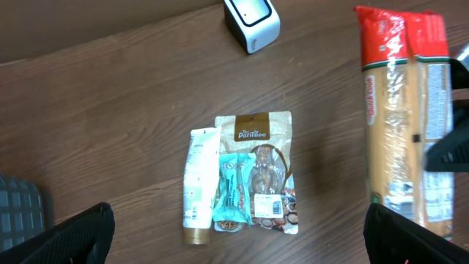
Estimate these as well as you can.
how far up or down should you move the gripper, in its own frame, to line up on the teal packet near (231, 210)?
Down by 236mm
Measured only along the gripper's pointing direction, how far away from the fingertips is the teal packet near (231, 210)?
About 247mm
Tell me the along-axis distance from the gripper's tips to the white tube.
About 297mm
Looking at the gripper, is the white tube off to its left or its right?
Left
